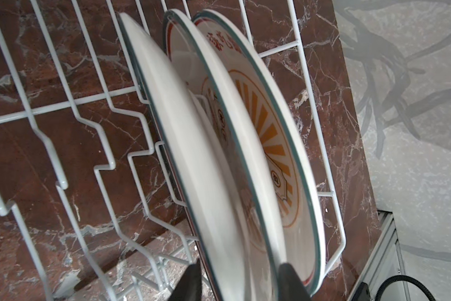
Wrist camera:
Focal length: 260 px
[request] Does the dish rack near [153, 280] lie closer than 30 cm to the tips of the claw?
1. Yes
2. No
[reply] 1. Yes
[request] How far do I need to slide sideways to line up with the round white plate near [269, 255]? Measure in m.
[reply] 0.012 m to the right
